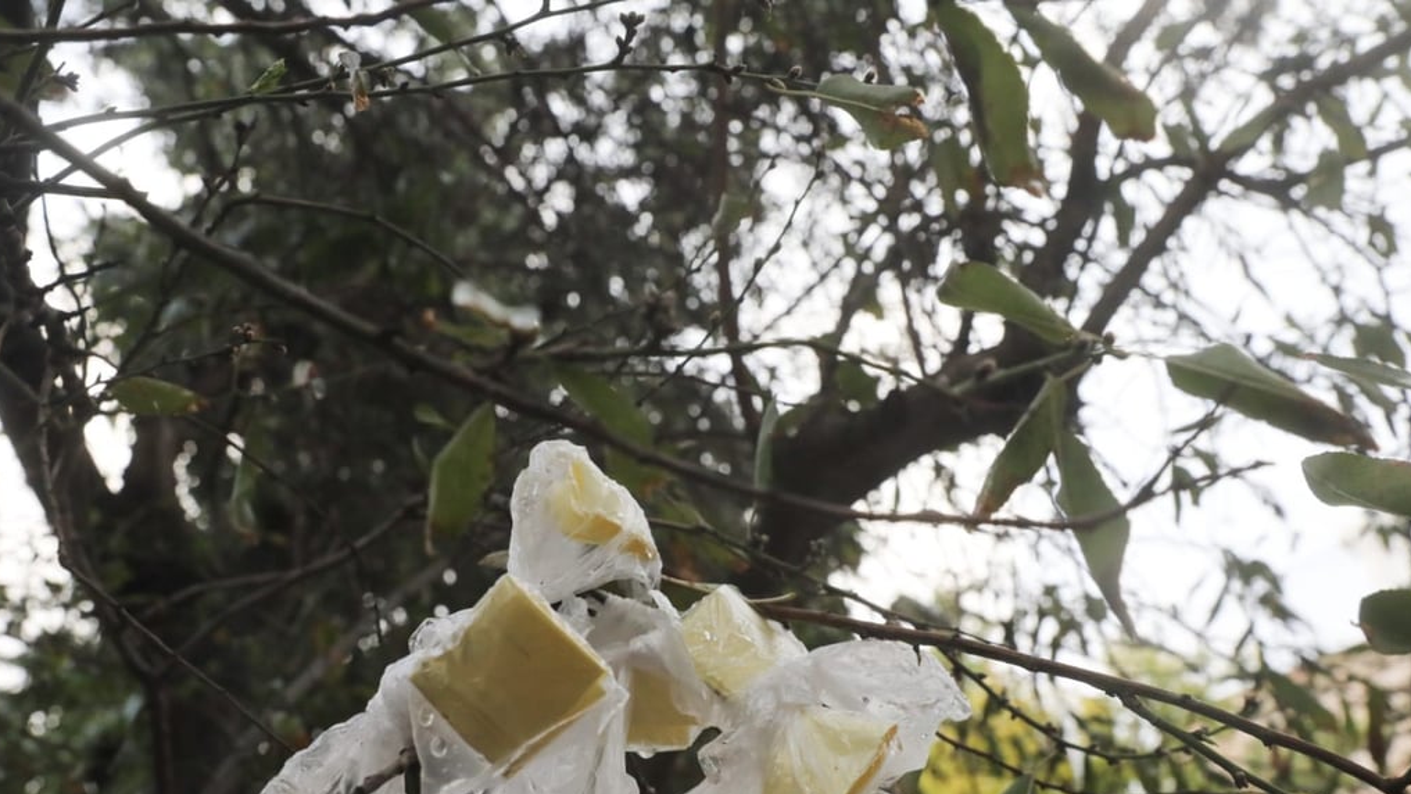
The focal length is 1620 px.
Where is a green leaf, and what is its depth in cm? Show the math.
Pixel: (1263, 394)
Edges: (1170, 356), (1374, 444)
Size in the image = √((1374 - 1170)² + (444 - 356)²) = 222 px
True size ≈ 5.4 cm
Depth = focal length · true size / size in the image = 1620 · 5.4 / 222 = 39.4 cm
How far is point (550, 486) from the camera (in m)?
0.403
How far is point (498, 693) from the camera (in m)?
0.361
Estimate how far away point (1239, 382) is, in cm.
38.6
